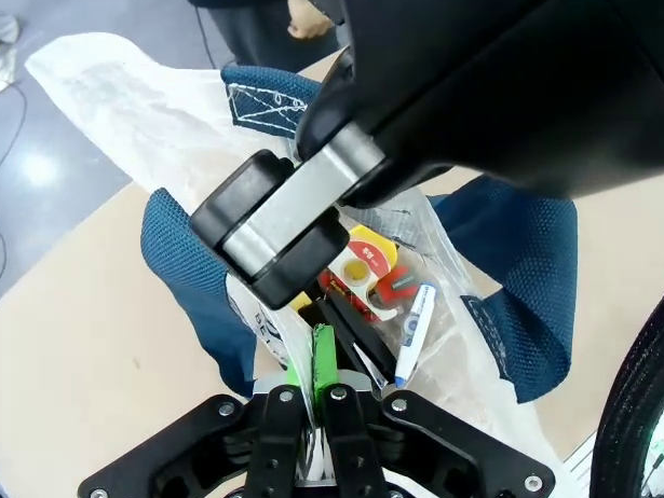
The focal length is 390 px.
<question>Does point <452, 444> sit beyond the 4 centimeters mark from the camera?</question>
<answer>yep</answer>
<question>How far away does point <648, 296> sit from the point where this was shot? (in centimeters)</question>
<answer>41.0 centimeters</answer>
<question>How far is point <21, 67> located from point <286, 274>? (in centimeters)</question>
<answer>243.3 centimeters</answer>
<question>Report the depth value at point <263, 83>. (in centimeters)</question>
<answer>13.1 centimeters</answer>
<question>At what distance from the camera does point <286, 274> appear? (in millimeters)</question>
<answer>81 millimeters</answer>
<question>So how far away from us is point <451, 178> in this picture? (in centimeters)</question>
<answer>43.5 centimeters</answer>
